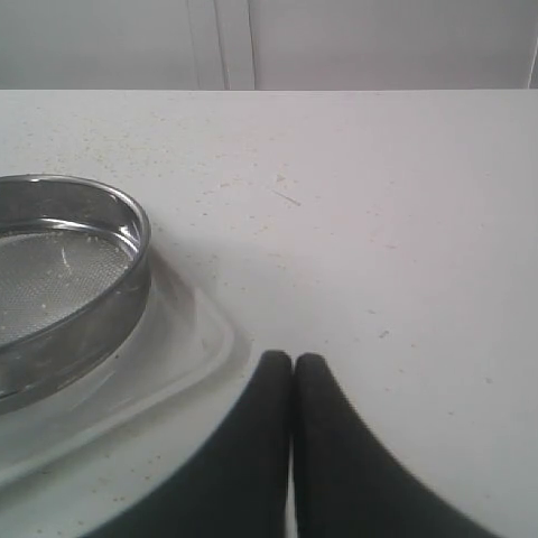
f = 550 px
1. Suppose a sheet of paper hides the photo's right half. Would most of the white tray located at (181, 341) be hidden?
no
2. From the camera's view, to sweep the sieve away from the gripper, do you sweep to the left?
yes
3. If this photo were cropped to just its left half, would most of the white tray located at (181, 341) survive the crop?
yes
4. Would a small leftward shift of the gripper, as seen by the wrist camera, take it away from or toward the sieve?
toward
